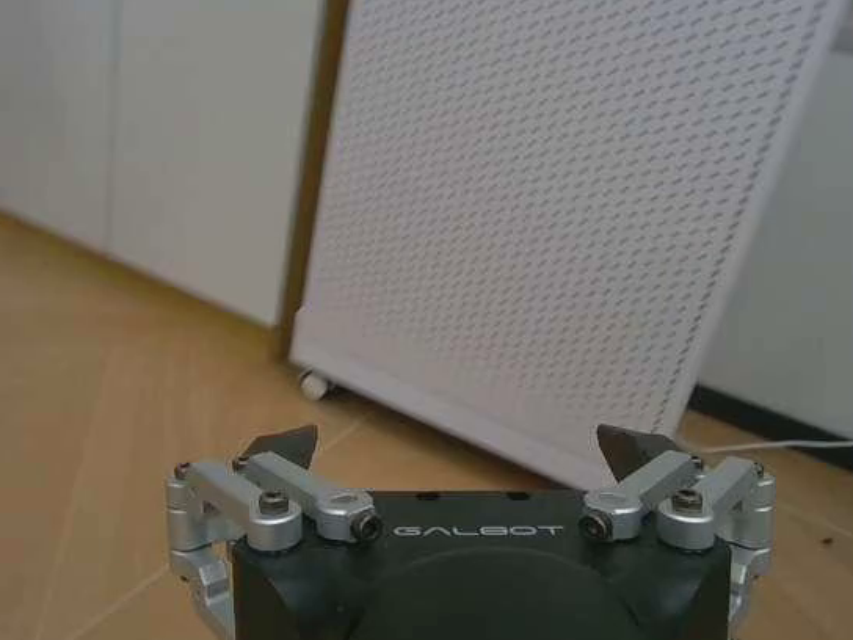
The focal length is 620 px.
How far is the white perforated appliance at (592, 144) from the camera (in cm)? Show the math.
Real span ~ 54.6 cm
Edges: (345, 44), (759, 212)
Apparent span = sqrt((759 - 345)**2 + (212 - 44)**2) = 447 px
Depth = focal length * real span / apparent span = 620 * 54.6 / 447 = 75.7 cm
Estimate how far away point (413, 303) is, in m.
0.855
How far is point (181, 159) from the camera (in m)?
1.027
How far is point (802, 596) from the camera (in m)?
0.799
